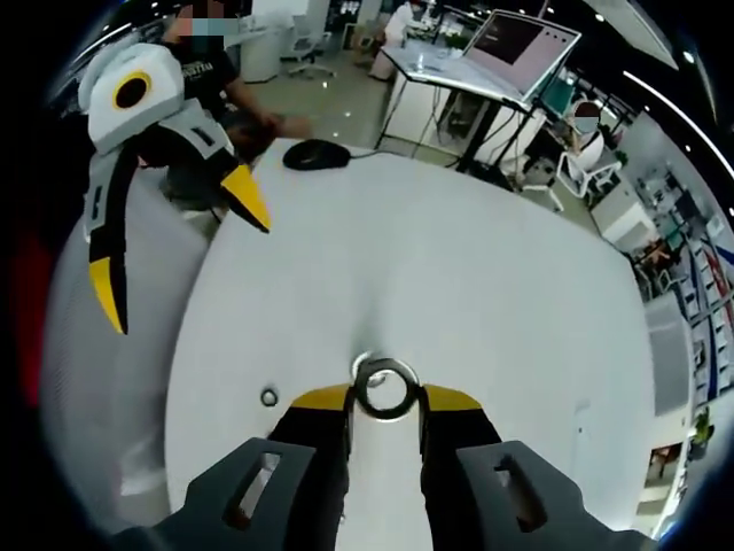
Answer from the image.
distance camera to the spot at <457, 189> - 39.8 centimeters.
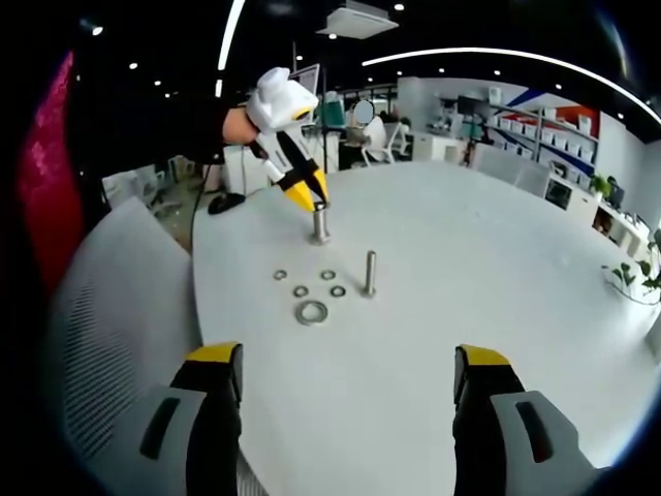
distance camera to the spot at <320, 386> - 16.5 centimeters.
